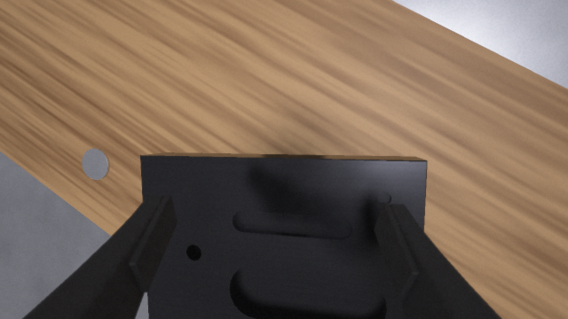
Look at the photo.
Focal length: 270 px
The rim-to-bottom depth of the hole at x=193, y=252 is 0.8 cm.
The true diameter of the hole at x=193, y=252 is 0.9 cm.
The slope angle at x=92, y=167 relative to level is 0 degrees.
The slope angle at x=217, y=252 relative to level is 0 degrees.
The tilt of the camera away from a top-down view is 14 degrees.
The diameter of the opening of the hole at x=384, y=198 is 0.6 cm.
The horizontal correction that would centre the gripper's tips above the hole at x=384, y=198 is 4.1 cm.
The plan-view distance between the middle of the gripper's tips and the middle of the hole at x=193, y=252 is 6.8 cm.
